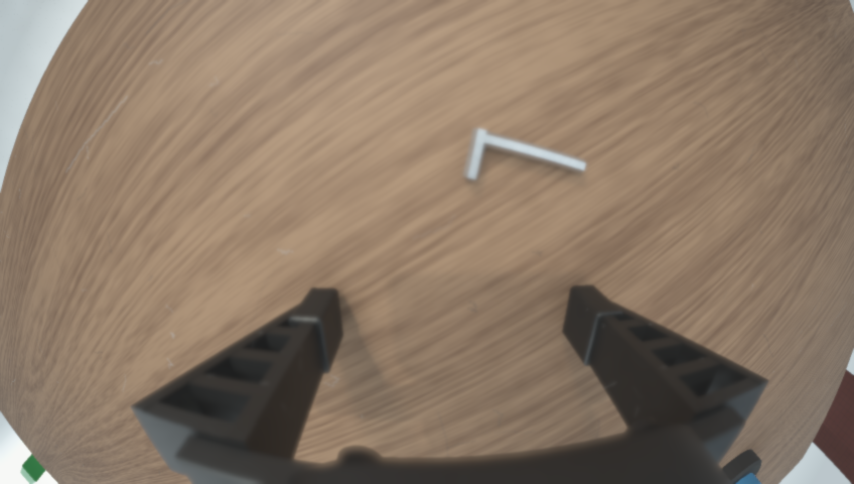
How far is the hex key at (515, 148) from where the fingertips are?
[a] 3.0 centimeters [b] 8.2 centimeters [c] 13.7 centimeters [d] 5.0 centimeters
d

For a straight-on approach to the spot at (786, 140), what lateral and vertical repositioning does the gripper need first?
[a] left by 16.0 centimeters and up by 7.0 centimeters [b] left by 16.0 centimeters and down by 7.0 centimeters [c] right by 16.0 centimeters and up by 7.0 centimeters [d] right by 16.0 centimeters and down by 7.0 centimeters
c

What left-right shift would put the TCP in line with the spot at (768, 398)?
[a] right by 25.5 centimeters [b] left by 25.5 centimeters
a

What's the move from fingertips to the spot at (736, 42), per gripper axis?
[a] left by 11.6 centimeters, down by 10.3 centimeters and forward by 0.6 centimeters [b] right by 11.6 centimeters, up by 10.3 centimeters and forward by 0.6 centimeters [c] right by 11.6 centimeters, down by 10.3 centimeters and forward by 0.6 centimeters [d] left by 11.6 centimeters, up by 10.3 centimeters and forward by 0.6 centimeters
b

